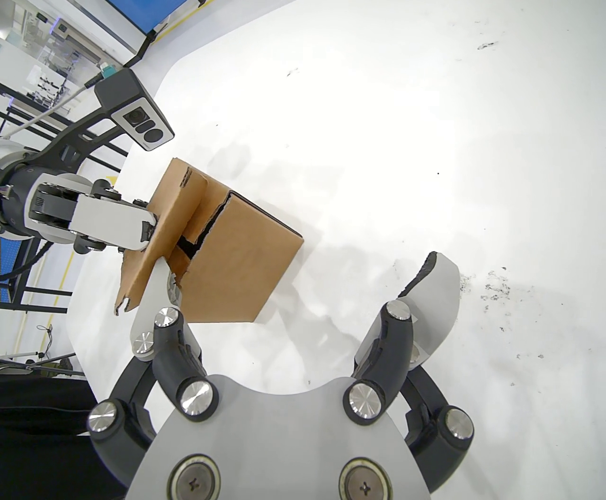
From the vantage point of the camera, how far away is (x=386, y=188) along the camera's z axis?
0.154 meters

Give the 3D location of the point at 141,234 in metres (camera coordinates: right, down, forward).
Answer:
(-0.075, -0.004, 0.115)

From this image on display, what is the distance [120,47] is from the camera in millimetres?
2458

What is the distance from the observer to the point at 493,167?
12.0 cm

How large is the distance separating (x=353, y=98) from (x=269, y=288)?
0.175m

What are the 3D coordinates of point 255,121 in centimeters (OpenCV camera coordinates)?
(-3.7, -13.5, 25.1)

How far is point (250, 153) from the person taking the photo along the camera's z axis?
0.243m

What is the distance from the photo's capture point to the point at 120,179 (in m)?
0.430

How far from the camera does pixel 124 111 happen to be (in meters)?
0.170

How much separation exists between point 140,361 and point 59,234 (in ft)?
0.426

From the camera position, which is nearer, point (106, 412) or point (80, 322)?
point (106, 412)

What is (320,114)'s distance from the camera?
0.667ft

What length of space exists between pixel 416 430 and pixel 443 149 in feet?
0.497

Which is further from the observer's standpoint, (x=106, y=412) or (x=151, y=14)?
(x=151, y=14)

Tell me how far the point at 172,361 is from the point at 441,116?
0.655 ft

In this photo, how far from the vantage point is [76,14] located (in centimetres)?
206.3

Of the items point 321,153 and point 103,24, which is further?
point 103,24

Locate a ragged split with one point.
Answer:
[201, 234]
